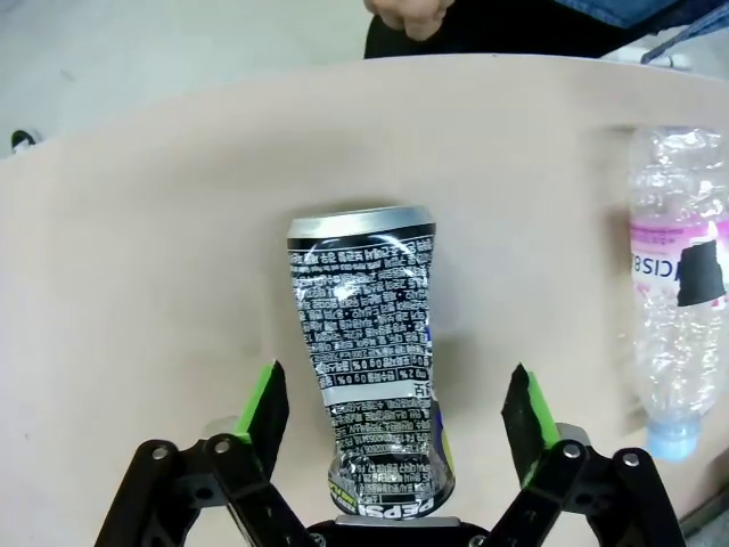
The black aluminium drink can at pixel [365, 331] or the tan bench at pixel [138, 286]: which one is farther away from the camera?
tan bench

what is distance of the surface at [555, 113] to the camera
Use mm.
163

What distance is the surface at [96, 364] from the camera at in mm?
160

what depth is the surface at [244, 349] at
Use mm.
166

Between the surface at [131, 491] and the surface at [24, 316], which is nearer the lens?
surface at [131, 491]

